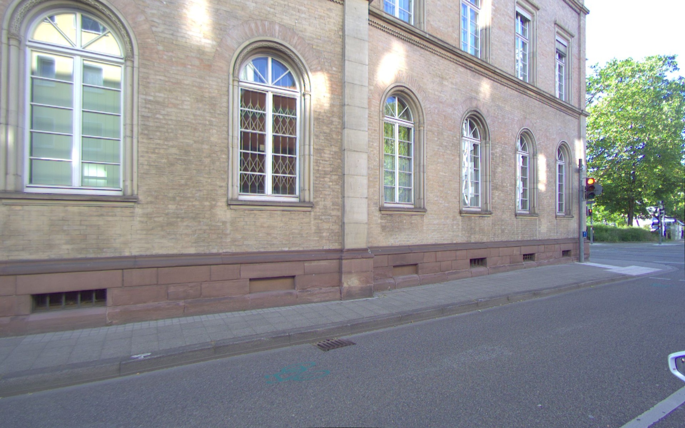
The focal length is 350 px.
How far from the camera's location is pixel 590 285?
921cm

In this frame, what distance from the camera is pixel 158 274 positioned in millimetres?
5362

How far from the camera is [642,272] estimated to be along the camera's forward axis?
11.3 metres

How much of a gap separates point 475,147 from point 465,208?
2097mm

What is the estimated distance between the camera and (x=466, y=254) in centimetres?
975

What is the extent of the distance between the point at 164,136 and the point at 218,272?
2.24m

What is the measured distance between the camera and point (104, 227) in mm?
5125

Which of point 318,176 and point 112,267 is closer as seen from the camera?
point 112,267

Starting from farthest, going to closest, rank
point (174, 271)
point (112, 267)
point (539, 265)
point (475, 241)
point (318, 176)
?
point (539, 265)
point (475, 241)
point (318, 176)
point (174, 271)
point (112, 267)

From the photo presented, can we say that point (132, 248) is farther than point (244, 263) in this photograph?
No

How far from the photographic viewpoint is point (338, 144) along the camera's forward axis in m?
6.98

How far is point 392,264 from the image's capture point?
814cm

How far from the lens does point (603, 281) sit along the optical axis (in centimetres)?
969

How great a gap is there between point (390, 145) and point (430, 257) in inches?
113

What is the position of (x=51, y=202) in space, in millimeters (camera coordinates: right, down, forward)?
(-4034, -181, 4828)

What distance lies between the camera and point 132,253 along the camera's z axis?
5.26 meters

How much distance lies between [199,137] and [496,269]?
29.2 ft

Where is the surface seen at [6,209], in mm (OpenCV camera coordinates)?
(-4440, -87, 4606)

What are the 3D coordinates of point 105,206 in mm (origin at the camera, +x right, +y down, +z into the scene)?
(-3504, -146, 5125)

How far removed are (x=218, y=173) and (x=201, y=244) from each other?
45.8 inches

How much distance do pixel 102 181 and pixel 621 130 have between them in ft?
118

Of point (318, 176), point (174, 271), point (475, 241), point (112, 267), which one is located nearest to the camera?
point (112, 267)

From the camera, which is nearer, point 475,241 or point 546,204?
point 475,241
